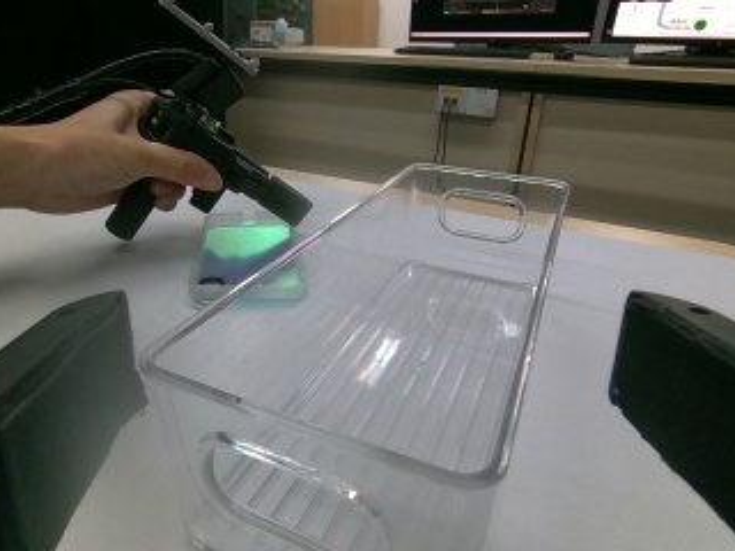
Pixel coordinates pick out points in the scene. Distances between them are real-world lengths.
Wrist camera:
[request] Please give distance of pixel column 341, row 88 from pixel column 389, row 219.
[reply] 1406 mm.
[request] Please compute the straight-line distance between pixel column 444, row 400 and pixel column 315, row 145.
[reply] 1570 mm.
[request] depth of pixel column 616, row 522
[reply] 189 mm.
[request] Measured from the camera, is pixel column 444, row 400 farther than pixel column 341, row 88?
[reply] No.
[request] Which of these two is further from the camera: pixel column 315, row 145, pixel column 389, row 219?
[reply] Pixel column 315, row 145.
[request] Pixel column 612, row 109 and pixel column 623, row 242: distance?
[reply] 1131 mm.
[request] From where this photo was taken, how far away is pixel column 612, row 109?
[reply] 1377 mm.
